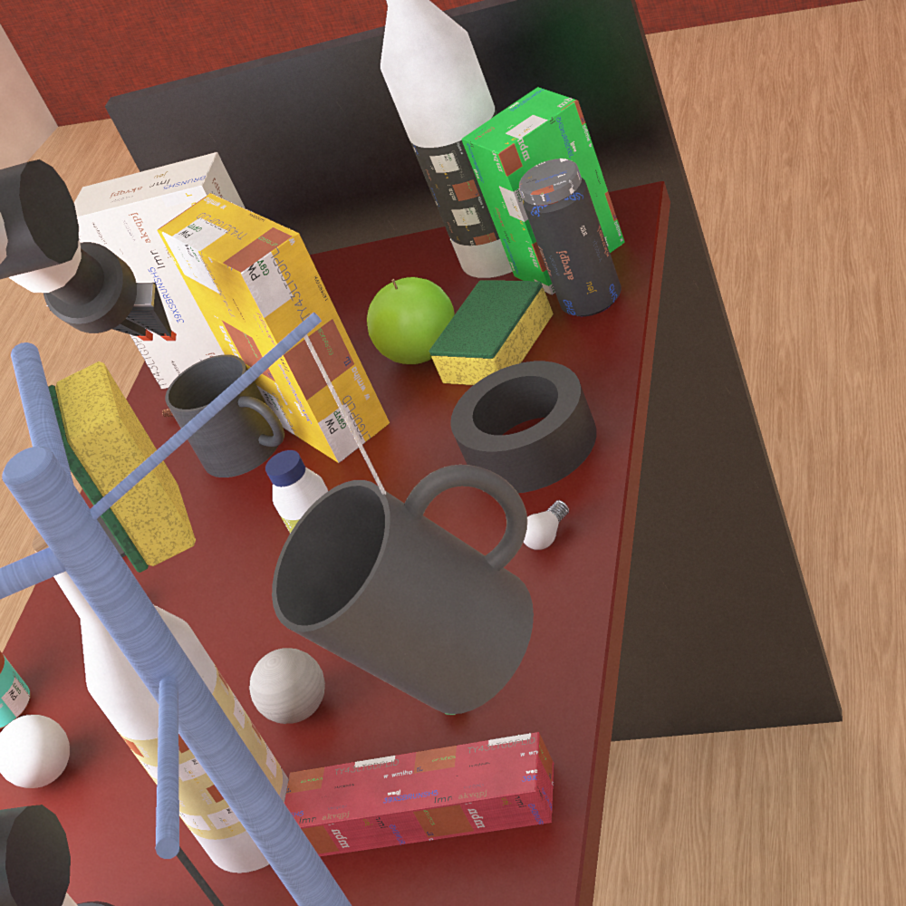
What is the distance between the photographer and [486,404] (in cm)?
136.1

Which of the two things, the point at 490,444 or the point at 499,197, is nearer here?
the point at 490,444

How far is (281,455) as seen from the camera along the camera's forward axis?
4.219 ft

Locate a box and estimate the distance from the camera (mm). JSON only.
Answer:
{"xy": [261, 306], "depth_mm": 1329}

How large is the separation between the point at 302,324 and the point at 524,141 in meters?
0.831

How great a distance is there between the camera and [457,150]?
149.4cm

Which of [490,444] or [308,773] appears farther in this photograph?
[490,444]

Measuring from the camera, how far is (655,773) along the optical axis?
2248 millimetres

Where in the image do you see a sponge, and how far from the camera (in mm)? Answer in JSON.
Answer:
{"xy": [491, 330], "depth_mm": 1441}

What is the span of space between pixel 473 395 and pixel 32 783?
480 millimetres

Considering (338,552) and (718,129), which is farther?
(718,129)

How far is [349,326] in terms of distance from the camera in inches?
63.26

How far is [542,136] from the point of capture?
1.446 metres

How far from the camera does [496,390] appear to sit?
4.467 feet

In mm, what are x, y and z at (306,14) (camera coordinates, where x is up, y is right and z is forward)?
(1196, -400, 4303)

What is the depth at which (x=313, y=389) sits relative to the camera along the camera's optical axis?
4.563 feet

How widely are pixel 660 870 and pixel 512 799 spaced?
1.162 m

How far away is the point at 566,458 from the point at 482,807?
356mm

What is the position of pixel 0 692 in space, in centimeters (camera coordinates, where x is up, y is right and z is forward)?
(-19.7, -37.2, 129.6)
